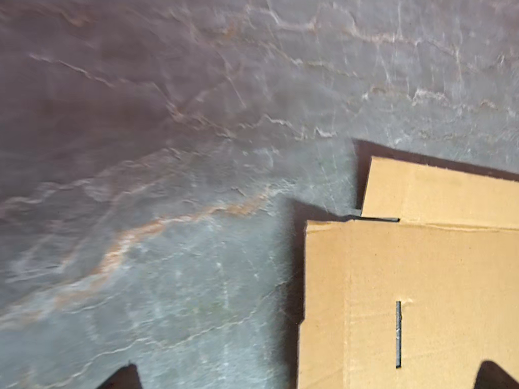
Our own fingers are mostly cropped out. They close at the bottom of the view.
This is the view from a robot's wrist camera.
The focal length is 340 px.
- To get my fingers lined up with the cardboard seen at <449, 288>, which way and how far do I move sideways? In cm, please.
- Close to 11.0 cm right.
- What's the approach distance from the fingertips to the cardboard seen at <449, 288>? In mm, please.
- 135 mm or so.
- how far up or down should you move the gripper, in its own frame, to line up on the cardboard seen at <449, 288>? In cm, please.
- It's 9.0 cm down.
